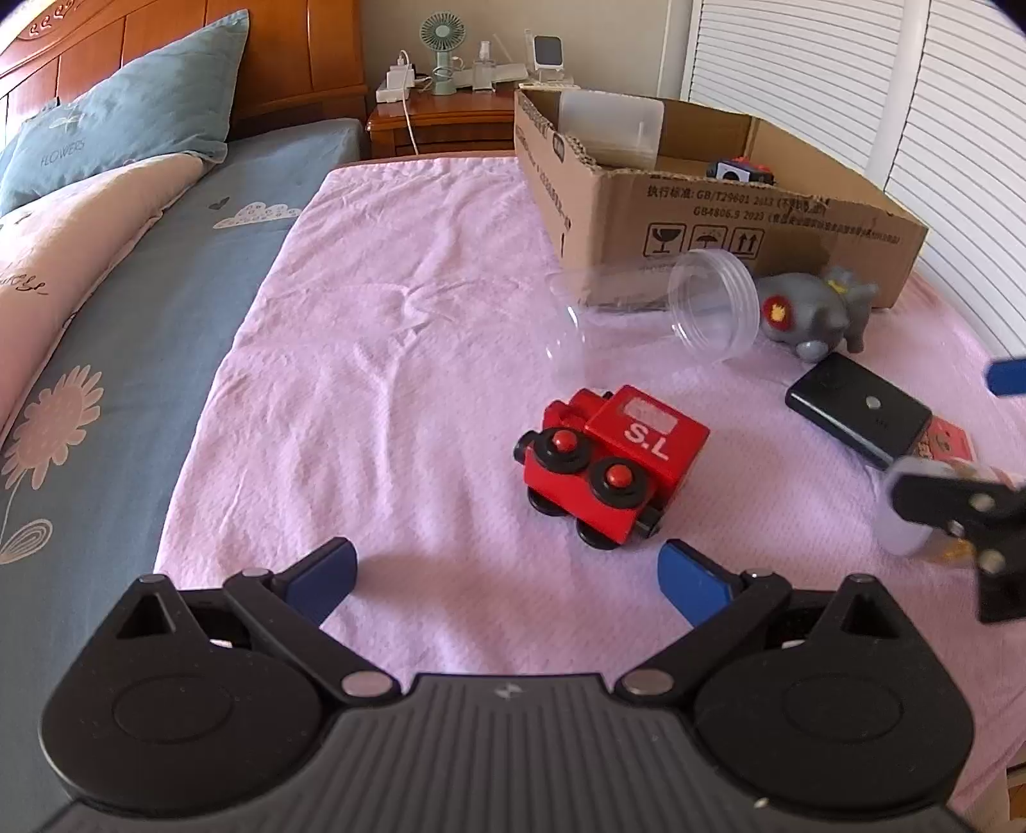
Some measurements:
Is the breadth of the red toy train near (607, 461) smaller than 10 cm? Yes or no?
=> Yes
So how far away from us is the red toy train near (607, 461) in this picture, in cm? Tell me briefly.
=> About 14 cm.
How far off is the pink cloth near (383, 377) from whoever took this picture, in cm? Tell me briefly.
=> 21 cm or so.
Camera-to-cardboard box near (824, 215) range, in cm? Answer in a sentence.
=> It's 20 cm away.
